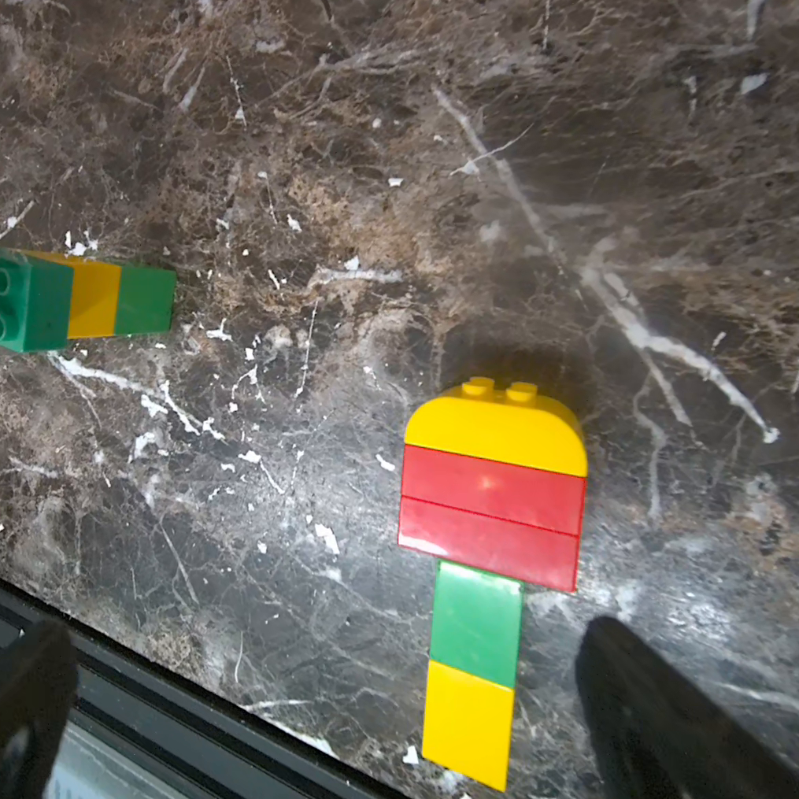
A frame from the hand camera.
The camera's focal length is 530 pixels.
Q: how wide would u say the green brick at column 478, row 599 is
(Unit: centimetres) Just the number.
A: 3.1
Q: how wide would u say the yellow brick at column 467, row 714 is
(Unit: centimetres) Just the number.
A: 3.2
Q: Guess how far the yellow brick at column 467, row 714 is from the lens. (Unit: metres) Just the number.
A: 0.199
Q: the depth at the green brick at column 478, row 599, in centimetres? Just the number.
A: 19.5
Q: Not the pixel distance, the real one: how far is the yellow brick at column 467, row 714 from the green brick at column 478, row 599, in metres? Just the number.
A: 0.043
